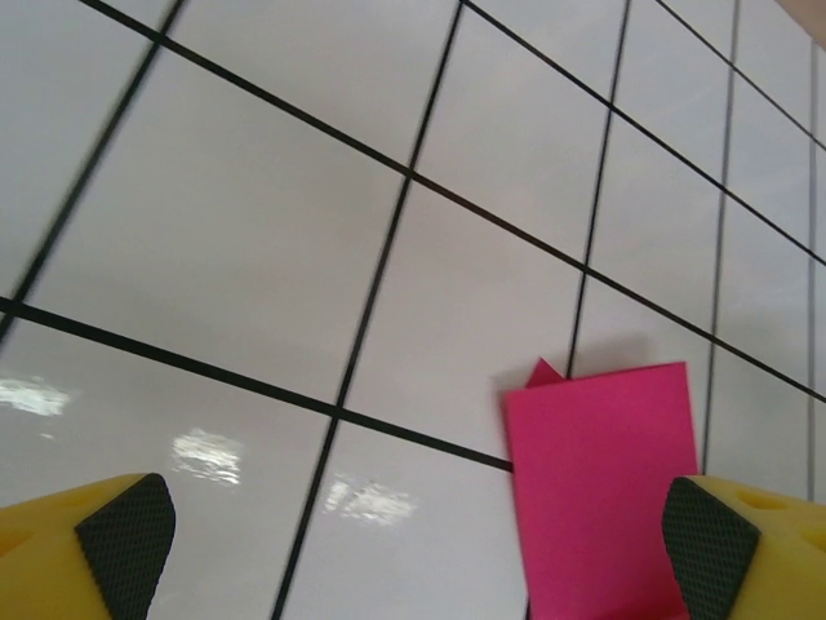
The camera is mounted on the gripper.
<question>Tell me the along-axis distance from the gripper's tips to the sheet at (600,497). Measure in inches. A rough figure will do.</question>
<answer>That'd be 4 inches.</answer>
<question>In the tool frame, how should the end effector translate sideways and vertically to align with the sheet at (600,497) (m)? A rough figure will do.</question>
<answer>You'd move 0.08 metres to the right and 0.10 metres down.</answer>
